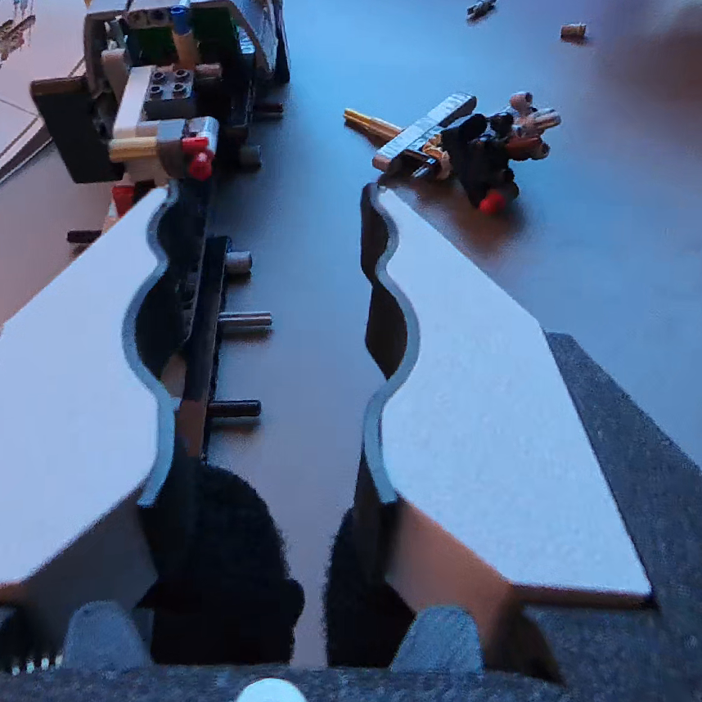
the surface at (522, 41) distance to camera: 28.9 centimeters.
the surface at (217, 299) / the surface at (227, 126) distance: 6.7 centimeters.
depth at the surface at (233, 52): 22.8 centimeters.
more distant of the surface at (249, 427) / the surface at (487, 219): The surface at (487, 219).
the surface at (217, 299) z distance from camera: 21.2 centimeters.
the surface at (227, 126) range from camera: 22.7 centimeters.
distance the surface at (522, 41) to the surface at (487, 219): 11.2 centimeters.
